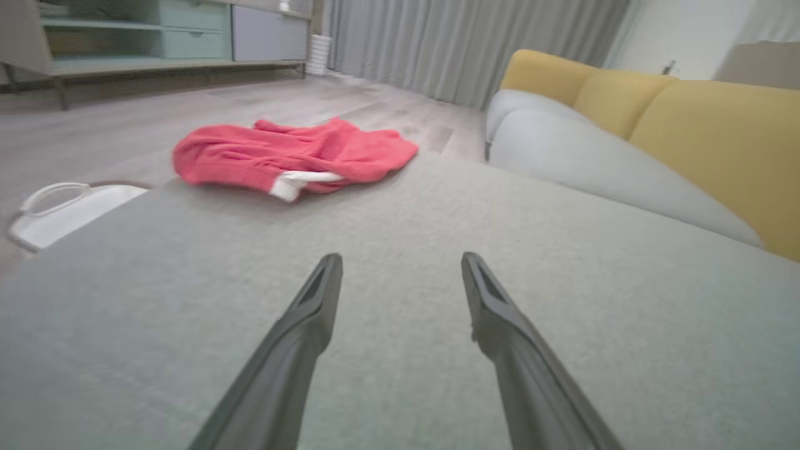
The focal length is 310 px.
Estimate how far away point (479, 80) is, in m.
3.375
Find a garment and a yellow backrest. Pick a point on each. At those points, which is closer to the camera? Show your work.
Garment: pixel (288, 157), depth ~ 25.8 cm
Yellow backrest: pixel (719, 144), depth ~ 90.7 cm
Comparison: 25.8 < 90.7
Answer: garment
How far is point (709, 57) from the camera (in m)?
1.503
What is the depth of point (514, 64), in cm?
253.4
